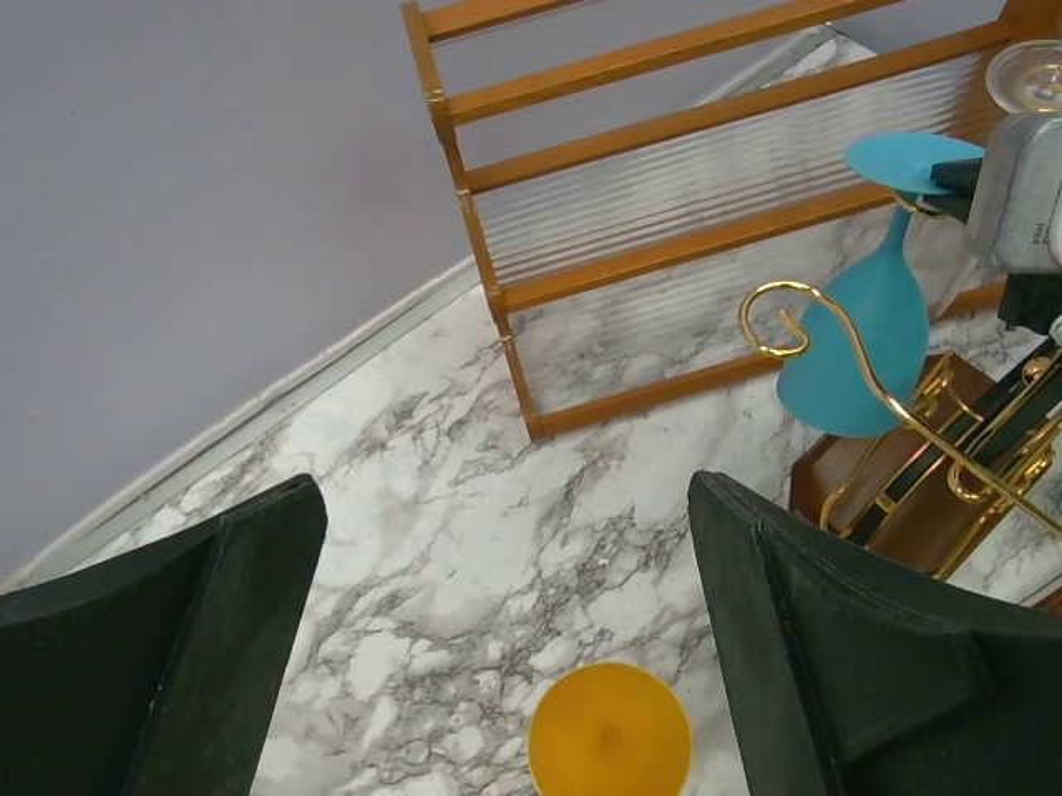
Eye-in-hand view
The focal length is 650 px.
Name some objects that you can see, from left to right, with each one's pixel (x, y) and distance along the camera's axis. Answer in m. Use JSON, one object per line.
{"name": "wooden rack", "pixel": [468, 209], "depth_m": 0.488}
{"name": "yellow cup", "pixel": [609, 728], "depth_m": 0.345}
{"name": "clear wine glass", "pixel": [1026, 77], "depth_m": 0.377}

